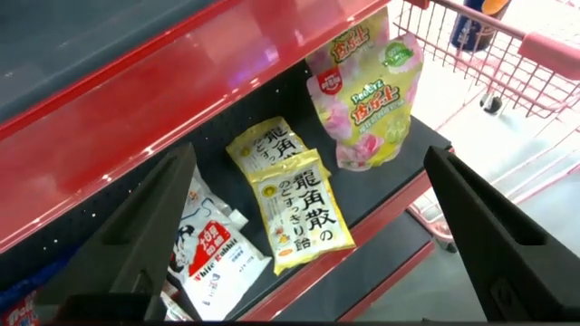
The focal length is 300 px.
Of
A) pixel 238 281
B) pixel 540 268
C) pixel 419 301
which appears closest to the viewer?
pixel 540 268

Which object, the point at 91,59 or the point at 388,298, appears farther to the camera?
the point at 388,298

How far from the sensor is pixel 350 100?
1.412 feet

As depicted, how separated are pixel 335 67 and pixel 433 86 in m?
0.96

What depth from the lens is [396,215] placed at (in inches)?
20.83

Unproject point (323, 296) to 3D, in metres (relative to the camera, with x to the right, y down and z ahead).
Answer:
(0.091, 0.348, 0.812)

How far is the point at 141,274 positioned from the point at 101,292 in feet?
0.05

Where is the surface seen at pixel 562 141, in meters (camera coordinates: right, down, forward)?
(0.957, -0.098, 1.040)

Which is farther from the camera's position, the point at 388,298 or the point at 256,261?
the point at 388,298

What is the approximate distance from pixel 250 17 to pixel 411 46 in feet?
1.19

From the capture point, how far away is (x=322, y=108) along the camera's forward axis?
16.91 inches

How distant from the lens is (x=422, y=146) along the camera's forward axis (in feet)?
1.78

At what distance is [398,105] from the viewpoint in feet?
1.51

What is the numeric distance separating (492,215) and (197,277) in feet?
1.47

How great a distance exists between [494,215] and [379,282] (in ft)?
2.61

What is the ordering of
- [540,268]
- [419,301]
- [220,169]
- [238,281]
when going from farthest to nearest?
[419,301] > [220,169] > [238,281] > [540,268]

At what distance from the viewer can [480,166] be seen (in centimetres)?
104.3

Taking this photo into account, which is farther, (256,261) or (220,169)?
(220,169)

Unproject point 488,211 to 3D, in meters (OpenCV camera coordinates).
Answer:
(0.060, 0.013, 0.090)

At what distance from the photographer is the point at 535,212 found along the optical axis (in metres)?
0.95

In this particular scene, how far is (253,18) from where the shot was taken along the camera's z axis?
132 millimetres

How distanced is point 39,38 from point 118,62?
5.0 cm

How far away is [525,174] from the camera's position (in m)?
1.00
